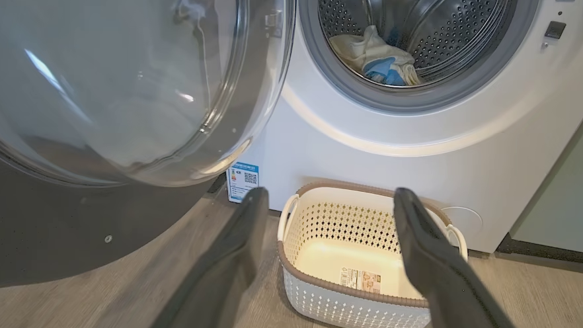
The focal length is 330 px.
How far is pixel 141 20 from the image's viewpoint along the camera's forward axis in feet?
0.911

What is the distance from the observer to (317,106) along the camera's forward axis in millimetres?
566

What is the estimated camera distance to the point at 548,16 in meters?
0.387

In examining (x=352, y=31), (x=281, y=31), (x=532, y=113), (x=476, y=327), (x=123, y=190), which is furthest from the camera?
(x=352, y=31)

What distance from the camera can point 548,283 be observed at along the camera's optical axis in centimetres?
63.2

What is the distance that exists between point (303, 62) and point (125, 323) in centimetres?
52.7

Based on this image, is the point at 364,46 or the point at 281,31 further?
the point at 364,46

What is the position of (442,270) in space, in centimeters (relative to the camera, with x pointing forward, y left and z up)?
(7.0, -3.4, -2.4)

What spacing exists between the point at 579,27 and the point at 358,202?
451mm

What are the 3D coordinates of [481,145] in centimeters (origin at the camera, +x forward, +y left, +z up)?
(51.0, -31.8, 2.9)

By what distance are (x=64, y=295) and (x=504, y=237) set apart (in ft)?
2.827

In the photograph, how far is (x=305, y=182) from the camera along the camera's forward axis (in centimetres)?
67.5

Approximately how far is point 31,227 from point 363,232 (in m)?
0.552

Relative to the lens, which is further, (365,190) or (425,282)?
(365,190)

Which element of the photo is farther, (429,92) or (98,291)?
(98,291)

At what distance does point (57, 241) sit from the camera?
10.83 inches

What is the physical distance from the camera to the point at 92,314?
0.599 meters

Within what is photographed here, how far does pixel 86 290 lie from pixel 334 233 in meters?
0.474

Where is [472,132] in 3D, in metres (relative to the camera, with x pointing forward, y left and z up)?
(0.513, -0.304, 0.052)

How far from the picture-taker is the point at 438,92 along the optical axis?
19.72 inches

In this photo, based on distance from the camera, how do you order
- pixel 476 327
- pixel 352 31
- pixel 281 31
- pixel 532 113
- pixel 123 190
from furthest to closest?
pixel 352 31 → pixel 532 113 → pixel 281 31 → pixel 123 190 → pixel 476 327

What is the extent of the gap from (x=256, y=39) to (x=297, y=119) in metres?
0.217

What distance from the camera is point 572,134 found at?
18.10 inches
